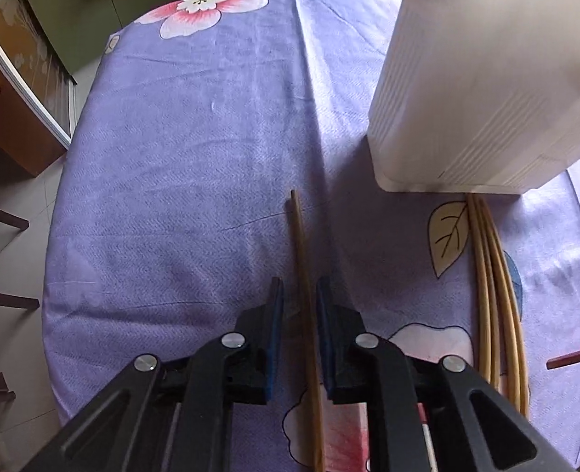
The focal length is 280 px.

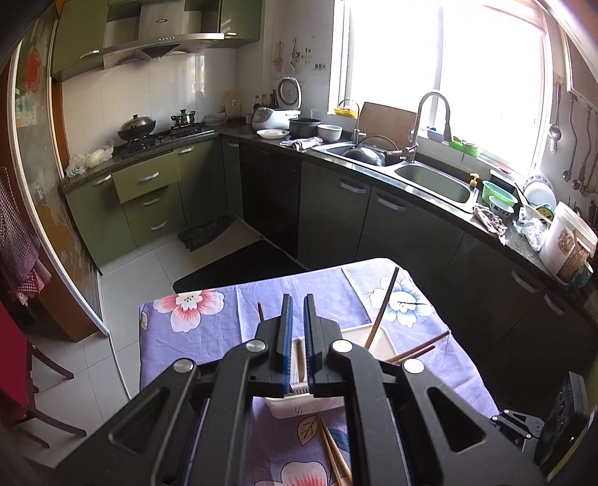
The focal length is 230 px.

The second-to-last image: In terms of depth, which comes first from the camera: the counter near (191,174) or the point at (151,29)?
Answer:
The counter near (191,174)
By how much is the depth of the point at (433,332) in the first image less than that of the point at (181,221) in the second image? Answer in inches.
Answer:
61.3 in
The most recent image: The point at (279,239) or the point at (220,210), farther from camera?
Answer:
The point at (220,210)
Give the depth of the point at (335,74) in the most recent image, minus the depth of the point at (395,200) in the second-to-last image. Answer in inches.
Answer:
44.6 in
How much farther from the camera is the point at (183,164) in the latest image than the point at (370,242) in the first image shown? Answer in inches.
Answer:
51.4 in
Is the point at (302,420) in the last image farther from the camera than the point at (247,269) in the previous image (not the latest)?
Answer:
Yes
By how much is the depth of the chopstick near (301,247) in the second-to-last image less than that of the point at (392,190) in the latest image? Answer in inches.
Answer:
25.0 in
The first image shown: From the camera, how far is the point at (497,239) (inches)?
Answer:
Approx. 5.7 in
